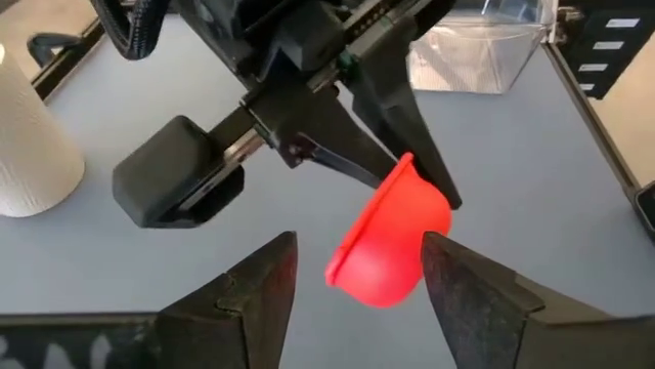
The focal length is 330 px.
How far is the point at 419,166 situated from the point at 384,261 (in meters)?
0.048

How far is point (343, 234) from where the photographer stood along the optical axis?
31.8 cm

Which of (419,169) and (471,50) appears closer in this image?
(419,169)

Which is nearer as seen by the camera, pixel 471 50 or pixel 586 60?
pixel 471 50

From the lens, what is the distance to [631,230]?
302mm

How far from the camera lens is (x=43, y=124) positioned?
32.0 centimetres

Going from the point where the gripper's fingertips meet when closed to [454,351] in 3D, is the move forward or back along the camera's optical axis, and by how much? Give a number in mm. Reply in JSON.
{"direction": "back", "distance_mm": 25}

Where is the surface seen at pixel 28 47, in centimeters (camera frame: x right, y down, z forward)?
(-47.0, -21.8, 51.0)

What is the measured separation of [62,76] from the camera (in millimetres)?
504

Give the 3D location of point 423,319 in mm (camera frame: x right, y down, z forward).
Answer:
(75, 106, 267)

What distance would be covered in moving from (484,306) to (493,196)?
29.5cm

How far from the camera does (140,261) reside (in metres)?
0.311

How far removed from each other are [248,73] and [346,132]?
47mm

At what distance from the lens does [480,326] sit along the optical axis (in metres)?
0.072

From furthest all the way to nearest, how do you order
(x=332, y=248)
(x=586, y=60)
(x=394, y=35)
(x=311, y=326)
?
(x=586, y=60)
(x=332, y=248)
(x=311, y=326)
(x=394, y=35)

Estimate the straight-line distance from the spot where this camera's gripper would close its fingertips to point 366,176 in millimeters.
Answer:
44

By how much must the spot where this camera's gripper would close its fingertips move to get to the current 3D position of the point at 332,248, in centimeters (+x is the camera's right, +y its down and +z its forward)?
(-0.9, 3.7, 20.0)

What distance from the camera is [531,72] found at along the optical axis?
45.6 cm

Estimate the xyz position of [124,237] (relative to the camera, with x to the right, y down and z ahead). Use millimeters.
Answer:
(-206, 49, 329)

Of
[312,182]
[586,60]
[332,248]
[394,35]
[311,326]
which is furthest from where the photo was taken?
[586,60]

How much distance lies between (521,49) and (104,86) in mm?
560

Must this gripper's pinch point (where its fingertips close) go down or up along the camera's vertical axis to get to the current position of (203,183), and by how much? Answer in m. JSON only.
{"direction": "up", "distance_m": 0.021}

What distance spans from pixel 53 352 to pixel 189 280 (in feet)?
0.941

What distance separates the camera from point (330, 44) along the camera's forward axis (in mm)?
132

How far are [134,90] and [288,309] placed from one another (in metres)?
0.500

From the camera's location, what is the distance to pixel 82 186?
1.219 feet

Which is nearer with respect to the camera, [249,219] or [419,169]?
[419,169]
